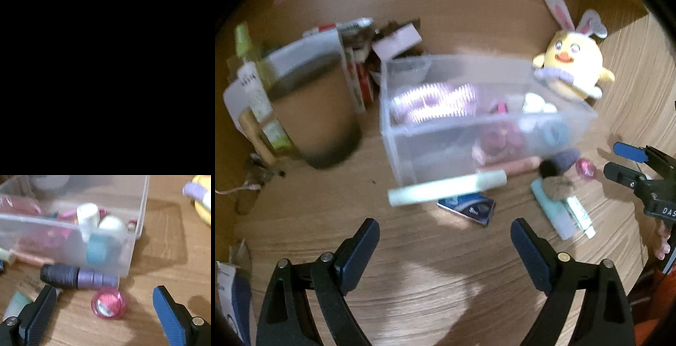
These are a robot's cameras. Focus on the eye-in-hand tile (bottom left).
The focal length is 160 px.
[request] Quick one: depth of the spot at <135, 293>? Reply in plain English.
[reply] 18.2 centimetres, roughly.
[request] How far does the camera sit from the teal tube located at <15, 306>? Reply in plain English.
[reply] It's roughly 15.9 centimetres from the lens.
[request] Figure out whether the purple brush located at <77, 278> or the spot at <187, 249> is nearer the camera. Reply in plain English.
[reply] It's the purple brush located at <77, 278>.
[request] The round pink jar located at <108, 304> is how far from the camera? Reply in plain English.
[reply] The depth is 16.2 centimetres.
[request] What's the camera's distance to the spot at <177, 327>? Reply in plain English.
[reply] Its depth is about 7.2 centimetres.
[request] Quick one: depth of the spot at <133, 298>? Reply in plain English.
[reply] Around 17.9 centimetres.
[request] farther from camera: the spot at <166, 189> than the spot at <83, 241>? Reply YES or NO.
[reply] YES
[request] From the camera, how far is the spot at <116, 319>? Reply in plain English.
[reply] The spot at <116, 319> sits about 16.2 centimetres away.
